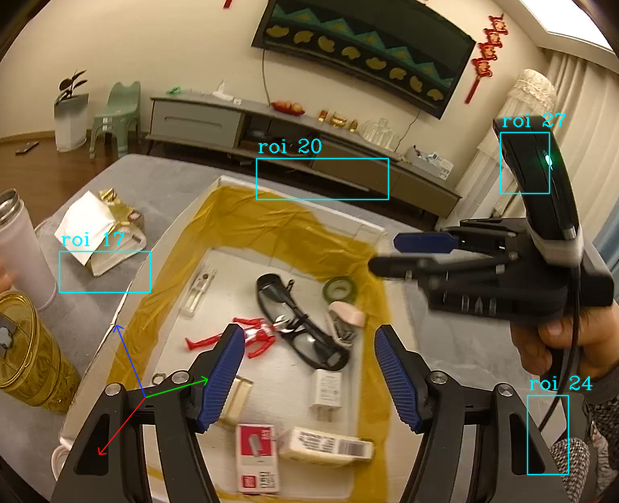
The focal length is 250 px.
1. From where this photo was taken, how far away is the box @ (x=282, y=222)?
0.310 m.
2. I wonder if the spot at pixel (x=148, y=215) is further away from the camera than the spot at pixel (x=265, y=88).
Nope.
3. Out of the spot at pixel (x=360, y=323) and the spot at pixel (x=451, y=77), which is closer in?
The spot at pixel (x=360, y=323).
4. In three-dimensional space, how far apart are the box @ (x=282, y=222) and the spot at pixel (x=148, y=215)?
0.249 m.
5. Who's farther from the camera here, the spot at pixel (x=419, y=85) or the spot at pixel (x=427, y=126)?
The spot at pixel (x=427, y=126).
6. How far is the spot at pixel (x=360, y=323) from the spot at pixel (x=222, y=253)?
0.215 m.
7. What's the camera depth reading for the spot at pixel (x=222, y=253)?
0.346 m.
